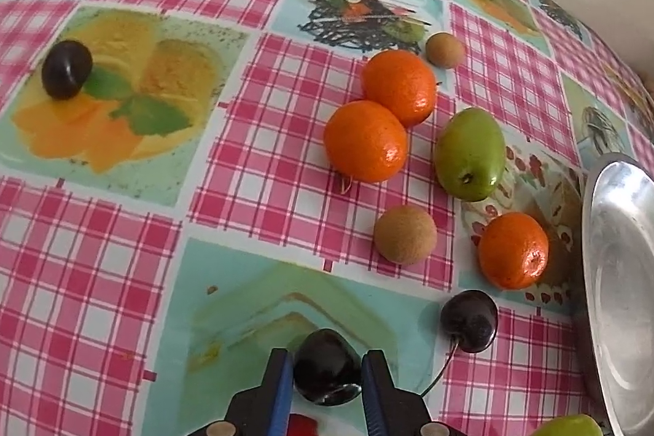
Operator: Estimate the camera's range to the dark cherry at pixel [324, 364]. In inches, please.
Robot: 5.0in.
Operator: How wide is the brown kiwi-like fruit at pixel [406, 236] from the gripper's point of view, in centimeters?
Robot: 2.7cm.
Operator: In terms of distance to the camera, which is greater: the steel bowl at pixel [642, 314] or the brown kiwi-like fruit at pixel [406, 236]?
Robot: The steel bowl.
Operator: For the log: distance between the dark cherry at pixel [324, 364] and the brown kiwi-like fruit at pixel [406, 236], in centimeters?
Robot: 6.0cm.
